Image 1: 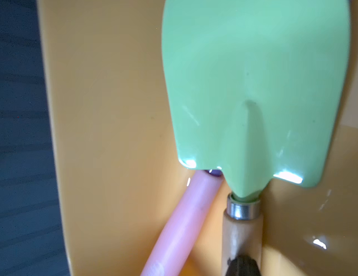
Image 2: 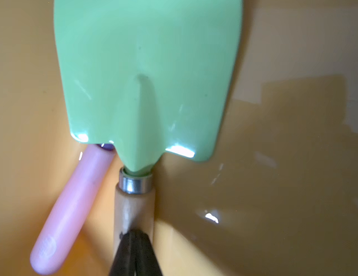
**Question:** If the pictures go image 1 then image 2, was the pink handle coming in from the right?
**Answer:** yes

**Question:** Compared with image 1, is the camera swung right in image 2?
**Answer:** yes

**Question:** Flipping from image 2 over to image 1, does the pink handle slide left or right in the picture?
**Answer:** right

